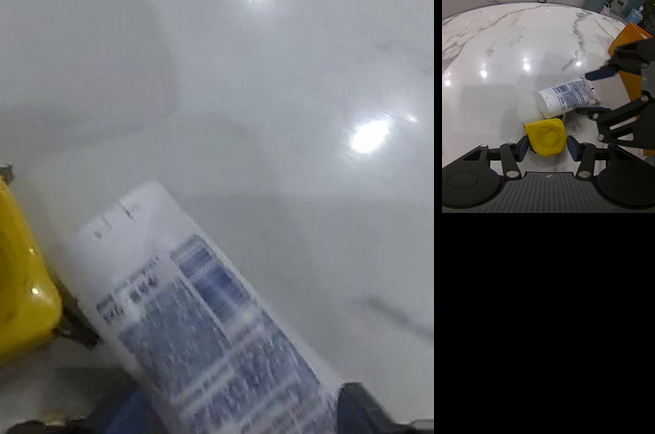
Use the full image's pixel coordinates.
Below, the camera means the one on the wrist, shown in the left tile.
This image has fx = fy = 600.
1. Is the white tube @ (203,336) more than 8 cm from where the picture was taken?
Yes
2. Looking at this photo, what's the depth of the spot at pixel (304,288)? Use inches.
Roughly 8.2 in
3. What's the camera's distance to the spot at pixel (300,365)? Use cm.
Roughly 17.8 cm
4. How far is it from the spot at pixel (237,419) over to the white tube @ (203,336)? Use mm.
Roughly 26 mm
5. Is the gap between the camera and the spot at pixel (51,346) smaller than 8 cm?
No
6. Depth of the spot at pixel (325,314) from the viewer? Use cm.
Roughly 20.5 cm
